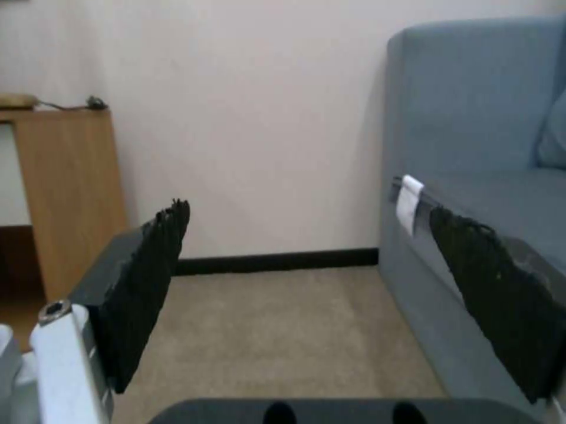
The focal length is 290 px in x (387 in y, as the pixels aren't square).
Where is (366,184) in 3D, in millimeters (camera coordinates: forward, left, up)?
(974, -283, 74)

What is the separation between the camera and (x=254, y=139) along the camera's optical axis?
0.937m

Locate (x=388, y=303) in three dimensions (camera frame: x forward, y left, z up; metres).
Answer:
(0.843, -0.310, -0.200)

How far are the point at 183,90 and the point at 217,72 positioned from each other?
0.119 meters

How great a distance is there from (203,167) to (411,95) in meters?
0.648

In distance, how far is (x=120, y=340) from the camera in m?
0.077

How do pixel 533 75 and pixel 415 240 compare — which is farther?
pixel 533 75

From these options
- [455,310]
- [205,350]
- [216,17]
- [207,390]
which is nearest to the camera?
[455,310]

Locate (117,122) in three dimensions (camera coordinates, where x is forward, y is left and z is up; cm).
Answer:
(91.3, 53.2, 21.9)

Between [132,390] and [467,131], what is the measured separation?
95.3 cm

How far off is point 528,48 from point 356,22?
0.450 m

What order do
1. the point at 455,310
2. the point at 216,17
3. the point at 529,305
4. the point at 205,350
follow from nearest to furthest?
1. the point at 529,305
2. the point at 455,310
3. the point at 205,350
4. the point at 216,17

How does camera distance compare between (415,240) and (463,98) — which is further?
(463,98)

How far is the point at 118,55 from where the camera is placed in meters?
0.880

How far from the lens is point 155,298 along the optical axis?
3.77 inches

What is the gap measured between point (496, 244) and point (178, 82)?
954 mm

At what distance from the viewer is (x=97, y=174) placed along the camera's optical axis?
0.758 metres

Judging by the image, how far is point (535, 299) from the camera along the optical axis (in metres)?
0.078

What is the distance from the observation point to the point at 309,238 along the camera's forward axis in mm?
1004

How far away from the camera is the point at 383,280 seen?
3.119ft

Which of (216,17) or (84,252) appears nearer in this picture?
(84,252)

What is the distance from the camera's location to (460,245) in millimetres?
108

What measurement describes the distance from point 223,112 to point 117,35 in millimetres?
360
